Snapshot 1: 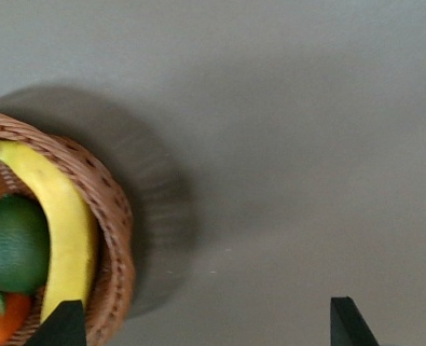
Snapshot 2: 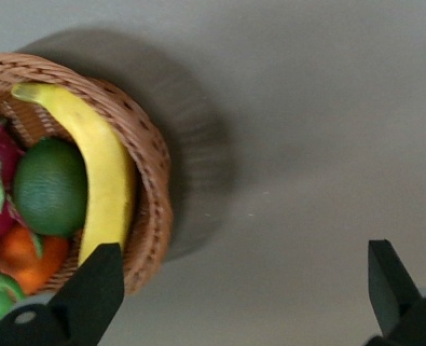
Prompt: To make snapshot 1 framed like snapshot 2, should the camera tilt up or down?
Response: down

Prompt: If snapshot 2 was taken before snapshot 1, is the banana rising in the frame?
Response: no

